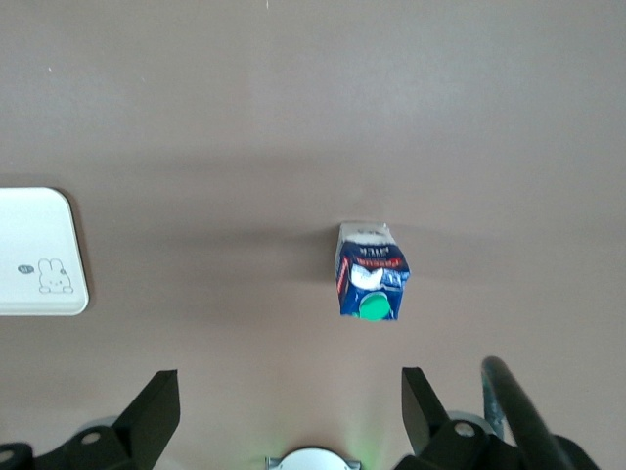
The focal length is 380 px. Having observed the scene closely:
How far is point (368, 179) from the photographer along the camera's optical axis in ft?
1.875

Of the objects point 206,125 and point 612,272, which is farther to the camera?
point 612,272

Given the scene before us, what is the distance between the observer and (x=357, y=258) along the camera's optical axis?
0.436 meters

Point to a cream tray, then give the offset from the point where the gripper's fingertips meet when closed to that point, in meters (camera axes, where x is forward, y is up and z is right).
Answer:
[34,251], offset (0.458, 0.036, -0.455)

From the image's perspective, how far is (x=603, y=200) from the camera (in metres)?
0.566

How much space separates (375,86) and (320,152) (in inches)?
4.70

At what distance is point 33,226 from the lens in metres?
0.609

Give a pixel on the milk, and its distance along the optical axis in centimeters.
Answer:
(370, 274), 40.2 centimeters

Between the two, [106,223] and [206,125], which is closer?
[206,125]

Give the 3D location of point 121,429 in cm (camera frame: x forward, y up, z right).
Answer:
(11.3, -5.8, -5.8)

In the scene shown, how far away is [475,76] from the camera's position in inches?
20.59

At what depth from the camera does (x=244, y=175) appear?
0.576 meters

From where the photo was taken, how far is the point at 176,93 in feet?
1.786

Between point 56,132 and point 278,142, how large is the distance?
338mm

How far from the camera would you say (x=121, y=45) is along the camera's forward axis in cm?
52.8

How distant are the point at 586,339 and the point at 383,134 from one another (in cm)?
49.1

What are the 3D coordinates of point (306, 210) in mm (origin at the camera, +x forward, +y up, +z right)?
(589, 41, -13)

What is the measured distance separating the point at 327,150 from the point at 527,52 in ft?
0.994
